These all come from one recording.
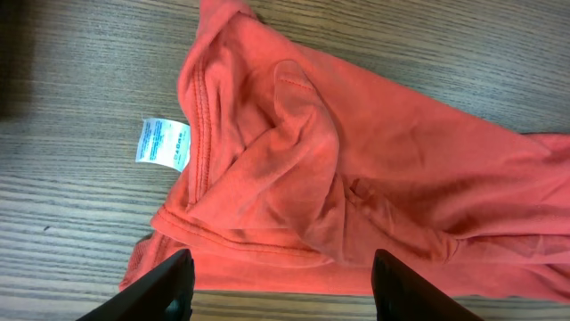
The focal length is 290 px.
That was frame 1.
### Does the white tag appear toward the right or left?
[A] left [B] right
A

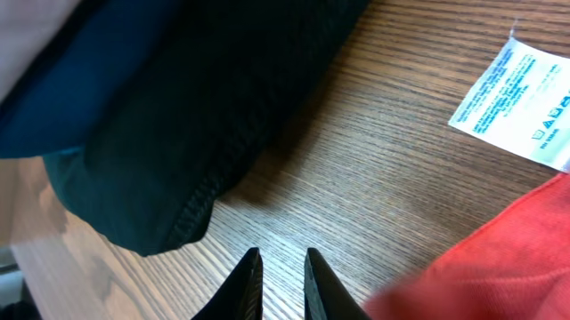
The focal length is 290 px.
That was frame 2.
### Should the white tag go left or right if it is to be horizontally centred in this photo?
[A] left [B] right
A

